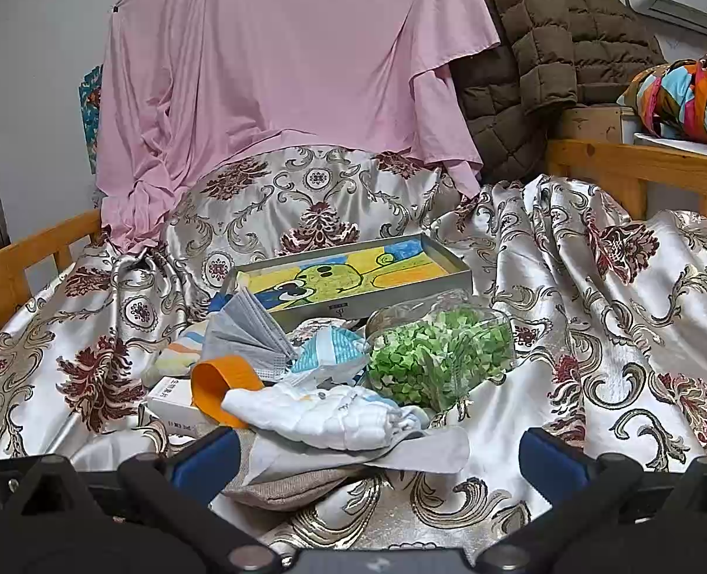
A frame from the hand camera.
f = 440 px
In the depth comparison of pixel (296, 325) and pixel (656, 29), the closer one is pixel (296, 325).
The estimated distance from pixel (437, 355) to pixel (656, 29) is 1850 millimeters.
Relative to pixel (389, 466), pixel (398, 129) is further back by 951 millimeters.
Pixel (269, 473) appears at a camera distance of 254 millimeters.
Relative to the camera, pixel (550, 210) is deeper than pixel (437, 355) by 276 millimeters.
